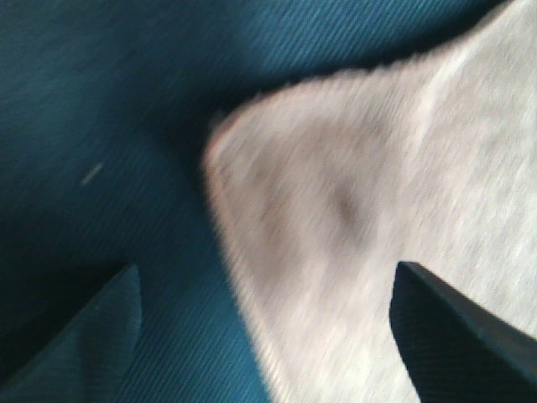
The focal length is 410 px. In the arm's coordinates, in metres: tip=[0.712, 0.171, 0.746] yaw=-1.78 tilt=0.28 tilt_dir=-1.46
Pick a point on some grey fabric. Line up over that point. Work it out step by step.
Grey fabric: pixel (334, 165)
Where the gripper would land: (256, 273)
Gap right in the picture: about 0.025 m
Gap up in the picture: about 0.034 m
Picture right, in the arm's axes = (cos(yaw), sin(yaw)) = (cos(-1.78), sin(-1.78)) = (-0.208, -0.978)
Picture up, in the arm's axes = (-sin(yaw), cos(yaw)) = (0.978, -0.208)
Move = gap right * picture right + gap up * picture up = 0.025 * (-0.208, -0.978) + 0.034 * (0.978, -0.208) = (0.028, -0.032) m
Goal = tip + move = (0.712, 0.171) + (0.028, -0.032) = (0.740, 0.139) m
Length of the move = sqrt(0.028^2 + (-0.032)^2) = 0.043 m
Already lined up (within 0.02 m)? 0.043 >= 0.02, so no
